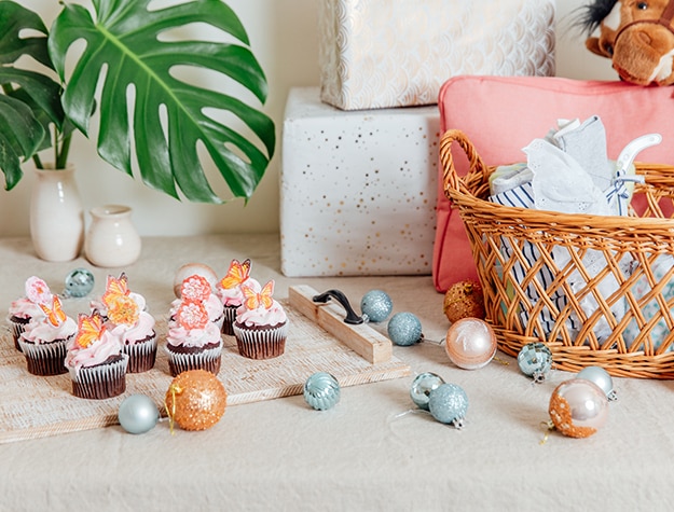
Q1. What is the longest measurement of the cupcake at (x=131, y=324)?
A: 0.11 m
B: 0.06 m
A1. A

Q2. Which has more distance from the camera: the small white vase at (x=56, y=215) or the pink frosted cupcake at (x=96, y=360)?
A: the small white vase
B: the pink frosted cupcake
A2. A

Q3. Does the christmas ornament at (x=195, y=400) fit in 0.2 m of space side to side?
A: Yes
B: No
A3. A

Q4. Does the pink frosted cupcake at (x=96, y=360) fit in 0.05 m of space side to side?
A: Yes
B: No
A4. B

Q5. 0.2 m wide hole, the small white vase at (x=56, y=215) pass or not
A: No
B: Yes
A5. B

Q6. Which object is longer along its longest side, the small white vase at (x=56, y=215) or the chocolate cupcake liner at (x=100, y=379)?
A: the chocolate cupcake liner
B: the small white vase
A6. B

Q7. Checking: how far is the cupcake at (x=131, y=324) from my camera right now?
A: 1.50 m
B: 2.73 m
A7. A

